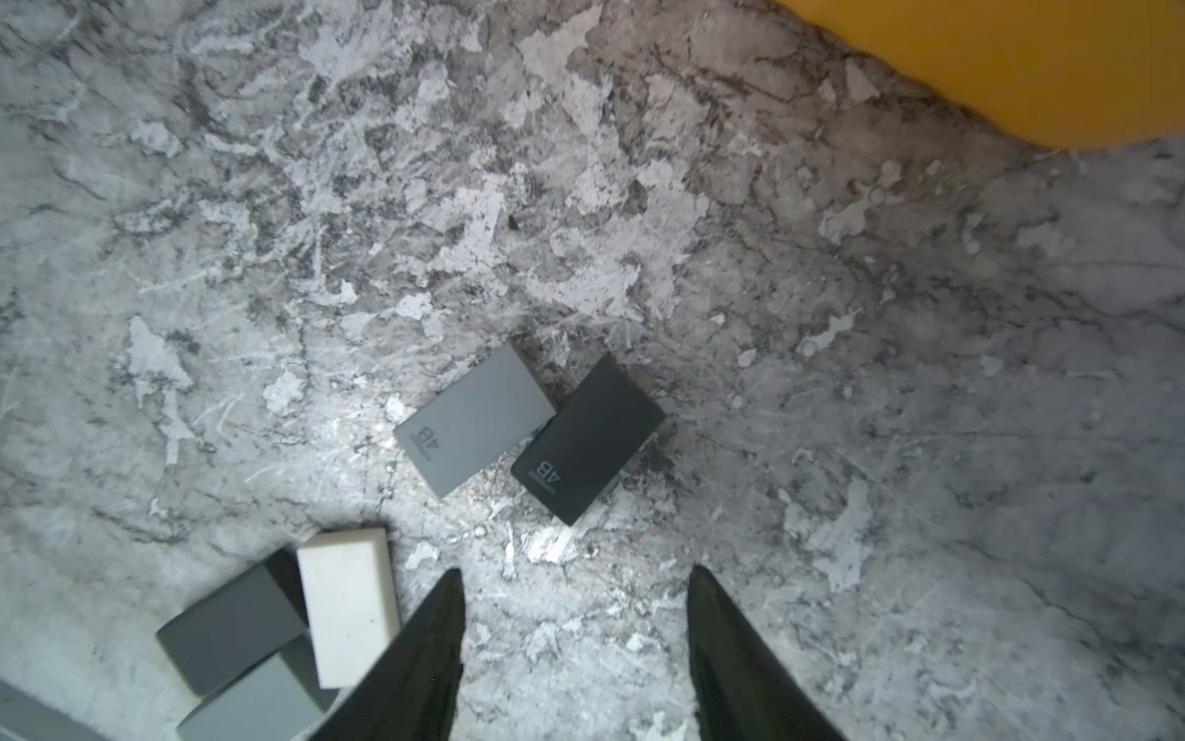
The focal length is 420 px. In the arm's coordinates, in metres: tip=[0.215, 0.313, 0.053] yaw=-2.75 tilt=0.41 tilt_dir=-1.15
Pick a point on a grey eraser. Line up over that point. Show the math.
Grey eraser: at (474, 420)
Where the gripper would land: (582, 517)
Error right in the image ≈ -0.033 m
Error up in the image ≈ 0.032 m
Image right, in the arm's axes = (cos(yaw), sin(yaw)) = (cos(-2.75), sin(-2.75)) = (-0.924, -0.382)
Image up, in the arm's axes = (-sin(yaw), cos(yaw)) = (0.382, -0.924)
Move = error right × image right + error up × image up = -0.033 × (-0.924, -0.382) + 0.032 × (0.382, -0.924) = (0.043, -0.017) m
Goal = tip + move = (0.215, 0.313) + (0.043, -0.017) = (0.258, 0.296) m
Length of the move = √(0.043² + (-0.017)²) = 0.046 m
Already lined up (within 0.02 m)? 0.046 ≥ 0.02, so no
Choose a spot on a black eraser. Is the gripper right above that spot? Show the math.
Black eraser: at (587, 442)
Where the gripper would land: (582, 517)
Error right in the image ≈ 0.001 m
Error up in the image ≈ 0.027 m
Image right, in the arm's axes = (cos(yaw), sin(yaw)) = (cos(-2.75), sin(-2.75)) = (-0.924, -0.382)
Image up, in the arm's axes = (-sin(yaw), cos(yaw)) = (0.382, -0.924)
Move = error right × image right + error up × image up = 0.001 × (-0.924, -0.382) + 0.027 × (0.382, -0.924) = (0.009, -0.025) m
Goal = tip + move = (0.215, 0.313) + (0.009, -0.025) = (0.224, 0.288) m
Length of the move = √(0.009² + (-0.025)²) = 0.027 m
Lined up (within 0.02 m)? 0.027 ≥ 0.02, so no
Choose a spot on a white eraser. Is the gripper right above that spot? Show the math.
White eraser: at (349, 602)
Where the gripper would land: (582, 517)
Error right in the image ≈ -0.075 m
Error up in the image ≈ -0.023 m
Image right, in the arm's axes = (cos(yaw), sin(yaw)) = (cos(-2.75), sin(-2.75)) = (-0.924, -0.382)
Image up, in the arm's axes = (-sin(yaw), cos(yaw)) = (0.382, -0.924)
Move = error right × image right + error up × image up = -0.075 × (-0.924, -0.382) + (-0.023) × (0.382, -0.924) = (0.061, 0.050) m
Goal = tip + move = (0.215, 0.313) + (0.061, 0.050) = (0.276, 0.363) m
Length of the move = √(0.061² + 0.050²) = 0.079 m
Lined up (within 0.02 m)? 0.079 ≥ 0.02, so no
